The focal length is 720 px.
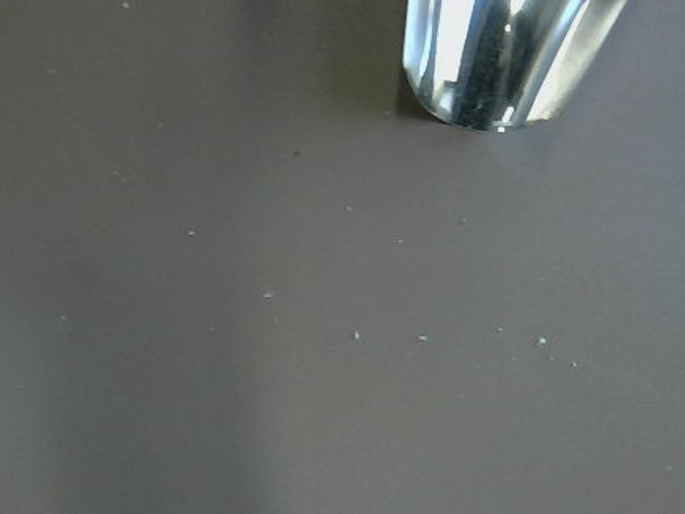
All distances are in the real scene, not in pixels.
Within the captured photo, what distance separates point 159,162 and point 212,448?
0.128 m

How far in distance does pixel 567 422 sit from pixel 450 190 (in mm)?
115

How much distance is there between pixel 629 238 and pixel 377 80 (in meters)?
0.130

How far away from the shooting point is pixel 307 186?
0.315 m

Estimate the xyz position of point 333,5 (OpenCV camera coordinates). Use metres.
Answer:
(-0.004, -0.108, 0.310)

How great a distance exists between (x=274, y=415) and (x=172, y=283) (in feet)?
0.242

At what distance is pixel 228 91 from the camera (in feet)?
1.019

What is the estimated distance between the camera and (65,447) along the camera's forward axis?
1.039ft

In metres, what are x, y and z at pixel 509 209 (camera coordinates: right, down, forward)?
(0.073, -0.021, 0.319)

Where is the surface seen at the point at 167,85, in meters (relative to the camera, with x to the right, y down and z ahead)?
(-0.075, -0.074, 0.309)

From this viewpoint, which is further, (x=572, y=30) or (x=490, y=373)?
(x=490, y=373)

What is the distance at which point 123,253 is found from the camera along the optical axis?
31.3cm

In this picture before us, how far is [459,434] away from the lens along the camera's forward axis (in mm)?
324

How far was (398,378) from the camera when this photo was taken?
1.054 ft

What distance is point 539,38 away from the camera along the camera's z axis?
0.297 meters

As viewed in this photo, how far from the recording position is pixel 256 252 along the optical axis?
1.034 feet

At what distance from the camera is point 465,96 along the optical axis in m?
0.305

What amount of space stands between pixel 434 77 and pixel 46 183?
0.564 feet

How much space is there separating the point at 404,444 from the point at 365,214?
10.3 centimetres
